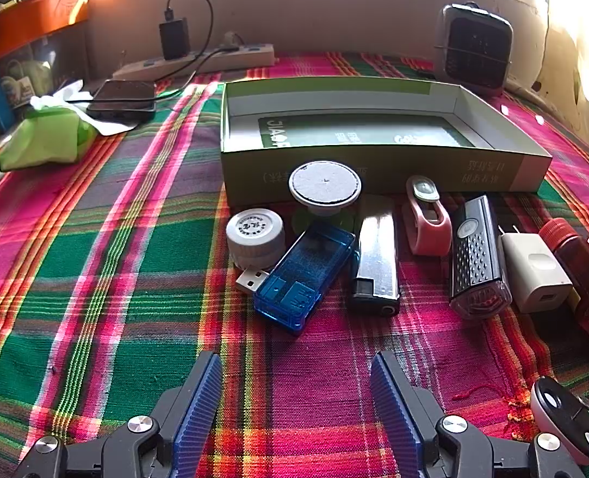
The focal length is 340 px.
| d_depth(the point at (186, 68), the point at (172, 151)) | 0.191 meters |
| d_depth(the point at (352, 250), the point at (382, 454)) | 0.061 meters |
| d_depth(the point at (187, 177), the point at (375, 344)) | 0.094 meters |
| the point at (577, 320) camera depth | 0.130 meters |
